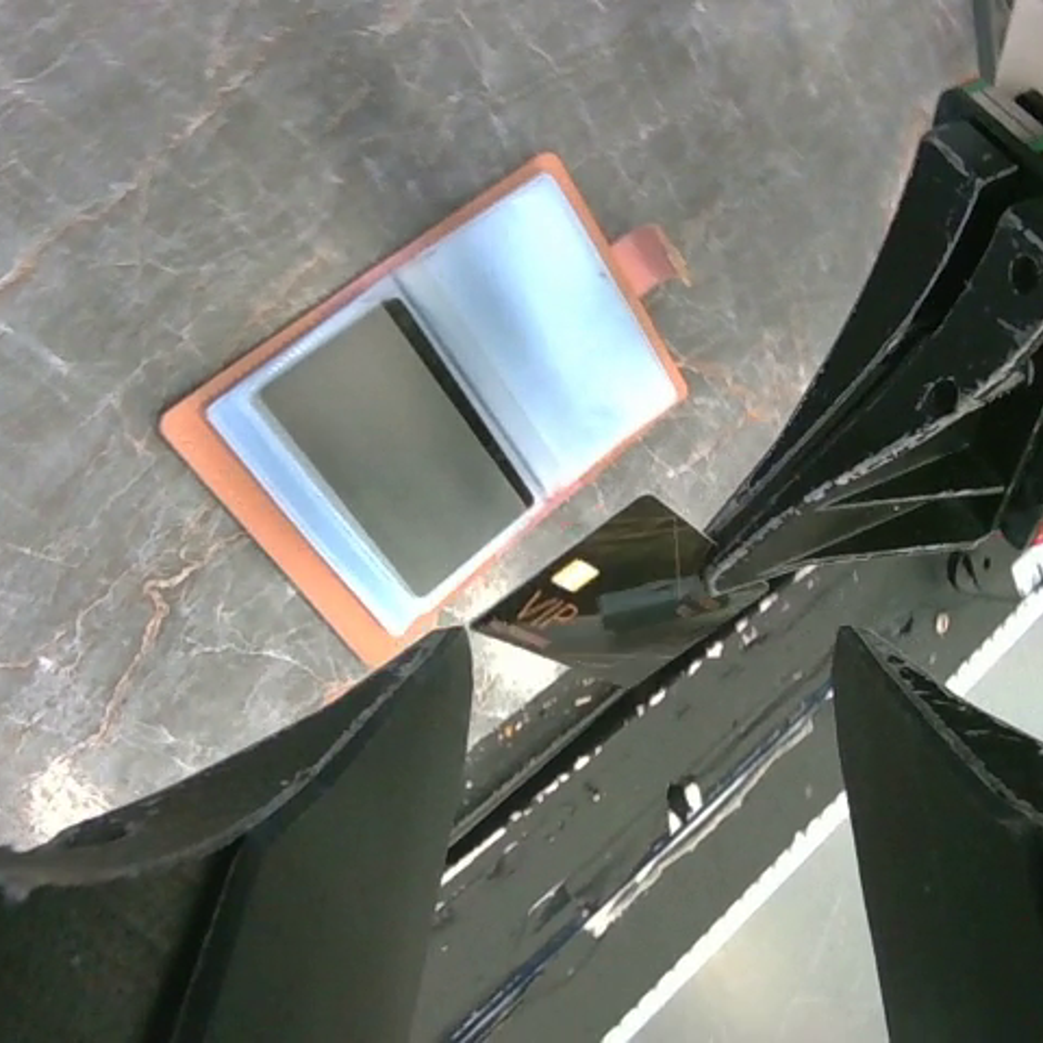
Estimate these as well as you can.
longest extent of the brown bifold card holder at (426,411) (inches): 6.4
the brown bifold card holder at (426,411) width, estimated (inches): 4.0
